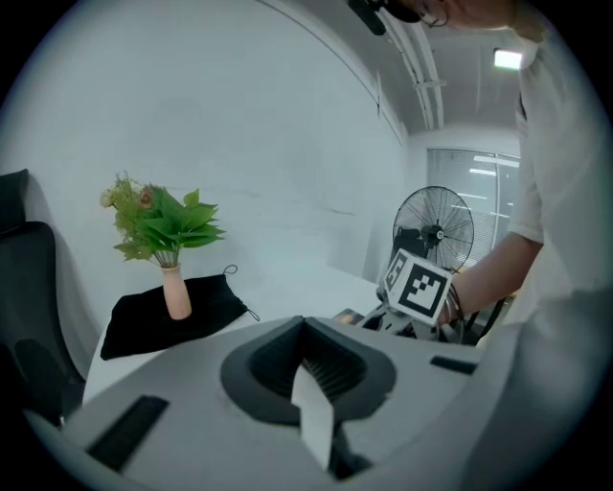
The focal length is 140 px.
Depth reading at the point at (x=215, y=146), in cm? Number only. 33.6
distance camera the point at (x=274, y=337)
Use cm. Number only. 7.3
Find the depth of the pink vase seen at (x=176, y=293). Use cm. Number only. 24.5
Relative to the camera, is the point at (x=365, y=253) farther off than the point at (x=203, y=151)? Return a boolean. true
How far does the point at (x=373, y=266) lie from the point of view of this shot, in cm? Number only. 143.3
